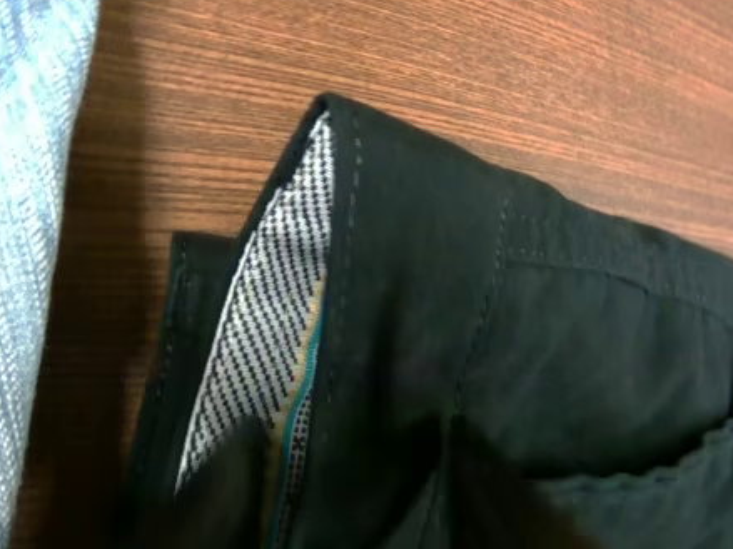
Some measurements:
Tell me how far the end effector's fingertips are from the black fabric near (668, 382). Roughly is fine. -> 13 centimetres
